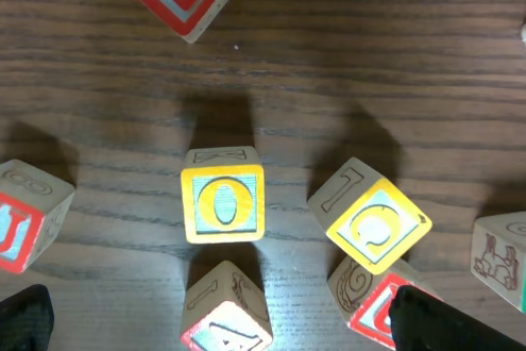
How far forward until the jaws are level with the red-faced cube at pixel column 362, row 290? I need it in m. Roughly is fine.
0.04
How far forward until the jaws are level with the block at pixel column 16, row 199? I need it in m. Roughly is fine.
0.04
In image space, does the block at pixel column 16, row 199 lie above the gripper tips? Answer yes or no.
Yes.
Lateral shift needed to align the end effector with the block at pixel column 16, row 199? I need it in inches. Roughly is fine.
3 left
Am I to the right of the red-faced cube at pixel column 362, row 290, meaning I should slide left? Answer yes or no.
No.
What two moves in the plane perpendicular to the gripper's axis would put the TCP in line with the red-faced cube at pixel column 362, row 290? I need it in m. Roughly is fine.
0.06 right, 0.03 down
